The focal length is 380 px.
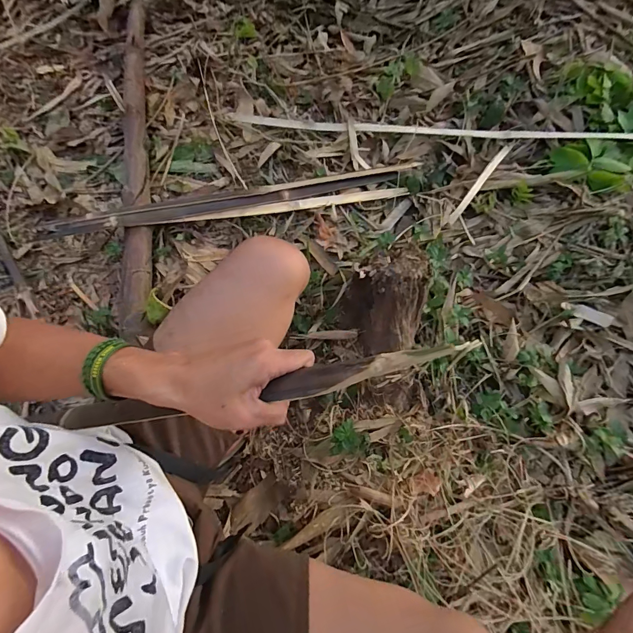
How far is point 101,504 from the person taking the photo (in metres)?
0.35

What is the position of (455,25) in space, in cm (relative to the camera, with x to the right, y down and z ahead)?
(47.8, -99.8, 131.8)

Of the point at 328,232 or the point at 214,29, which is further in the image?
the point at 214,29

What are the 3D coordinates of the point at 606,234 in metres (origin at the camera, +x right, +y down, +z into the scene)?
(0.752, -0.212, 0.997)

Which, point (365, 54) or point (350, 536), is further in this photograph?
point (365, 54)

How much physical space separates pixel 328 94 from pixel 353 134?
0.17 meters

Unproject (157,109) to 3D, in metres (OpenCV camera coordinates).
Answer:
(-0.458, -0.596, 1.109)

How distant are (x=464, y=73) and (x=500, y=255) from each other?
2.215 ft

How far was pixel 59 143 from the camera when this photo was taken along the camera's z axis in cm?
105.1

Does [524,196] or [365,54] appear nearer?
[524,196]

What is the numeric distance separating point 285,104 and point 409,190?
1.521 feet

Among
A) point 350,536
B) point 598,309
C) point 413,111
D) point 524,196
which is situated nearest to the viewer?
point 350,536

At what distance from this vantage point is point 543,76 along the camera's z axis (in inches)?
47.05

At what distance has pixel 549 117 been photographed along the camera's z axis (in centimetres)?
115.0

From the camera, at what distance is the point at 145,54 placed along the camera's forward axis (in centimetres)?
121.7

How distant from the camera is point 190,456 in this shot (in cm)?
51.0

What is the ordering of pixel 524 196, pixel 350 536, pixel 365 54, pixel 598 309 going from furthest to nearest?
1. pixel 365 54
2. pixel 524 196
3. pixel 598 309
4. pixel 350 536

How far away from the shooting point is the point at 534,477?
79.7 centimetres

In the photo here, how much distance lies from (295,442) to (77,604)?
56.7 cm

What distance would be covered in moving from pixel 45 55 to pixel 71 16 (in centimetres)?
17.9

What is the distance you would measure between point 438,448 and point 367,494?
0.572ft

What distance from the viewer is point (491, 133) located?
1.12 meters

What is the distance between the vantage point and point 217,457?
533mm
